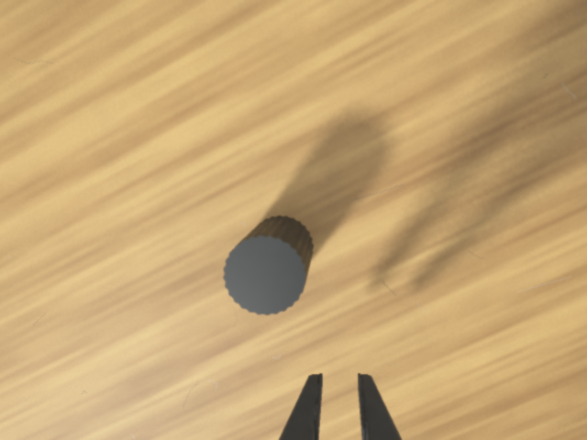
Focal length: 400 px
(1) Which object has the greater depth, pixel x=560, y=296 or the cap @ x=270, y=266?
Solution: pixel x=560, y=296
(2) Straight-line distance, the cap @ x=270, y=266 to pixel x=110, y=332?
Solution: 78 millimeters
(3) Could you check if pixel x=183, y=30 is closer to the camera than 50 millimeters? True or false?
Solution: false
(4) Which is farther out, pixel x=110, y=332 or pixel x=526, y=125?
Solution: pixel x=110, y=332
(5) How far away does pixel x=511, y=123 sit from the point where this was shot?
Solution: 119 millimeters
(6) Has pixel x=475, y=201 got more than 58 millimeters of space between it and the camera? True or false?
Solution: true
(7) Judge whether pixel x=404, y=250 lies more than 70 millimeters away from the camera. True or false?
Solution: true
